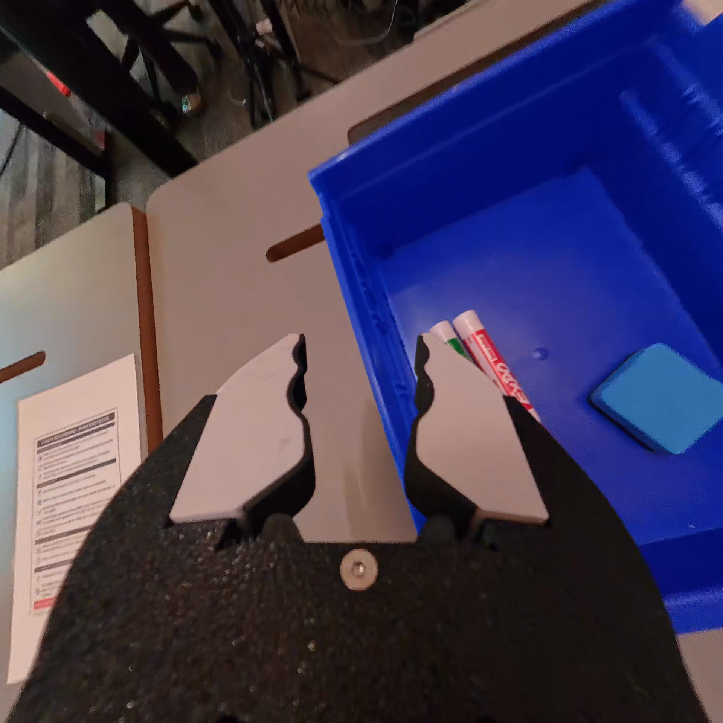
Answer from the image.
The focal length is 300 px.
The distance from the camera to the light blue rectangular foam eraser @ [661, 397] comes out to one hundred eighty-two millimetres.
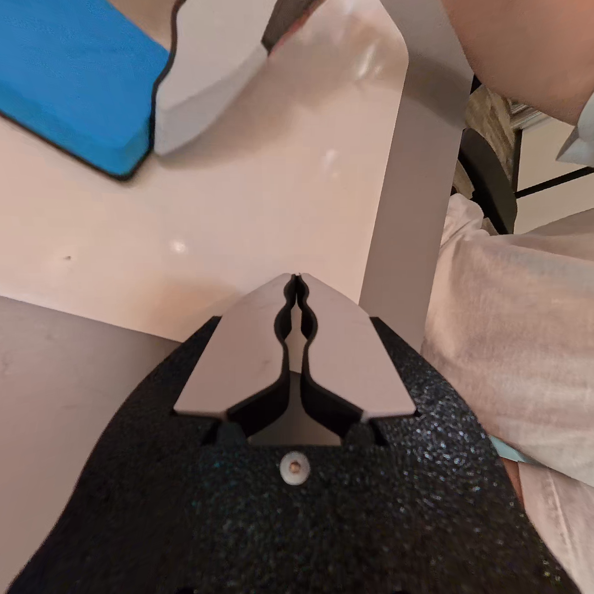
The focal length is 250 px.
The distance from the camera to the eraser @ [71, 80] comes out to seventy-nine millimetres.
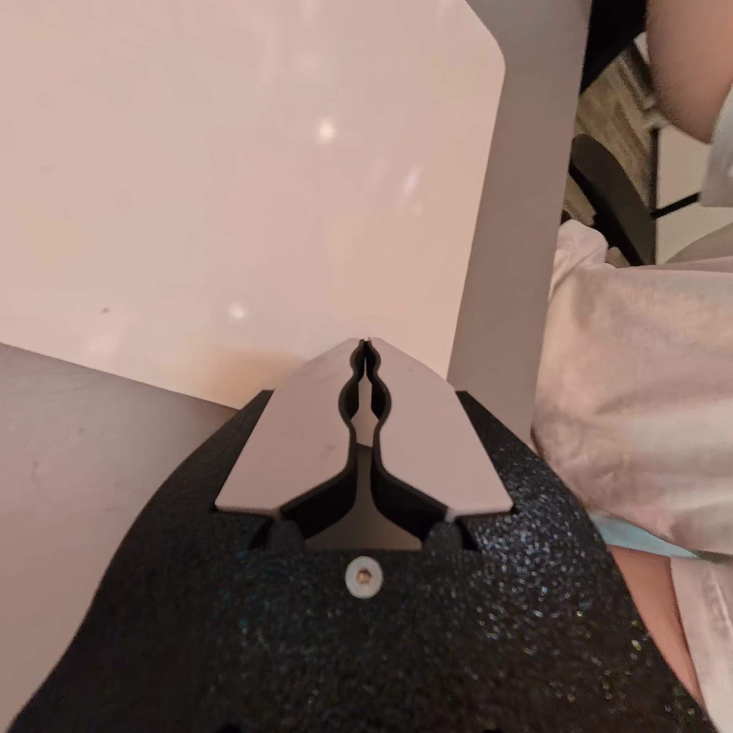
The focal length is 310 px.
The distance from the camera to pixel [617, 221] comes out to four hundred fifty-one millimetres.
